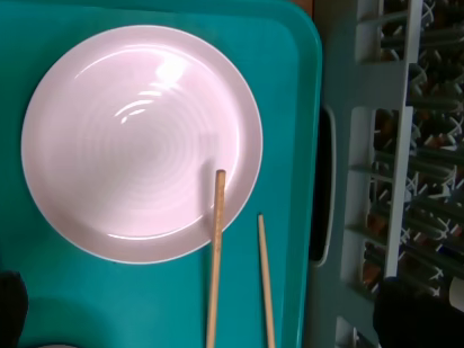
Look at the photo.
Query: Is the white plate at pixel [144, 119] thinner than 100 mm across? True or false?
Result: False
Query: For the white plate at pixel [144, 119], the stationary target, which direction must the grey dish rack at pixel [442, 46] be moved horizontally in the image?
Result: Left
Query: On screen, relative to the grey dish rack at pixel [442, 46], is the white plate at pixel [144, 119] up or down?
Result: Down
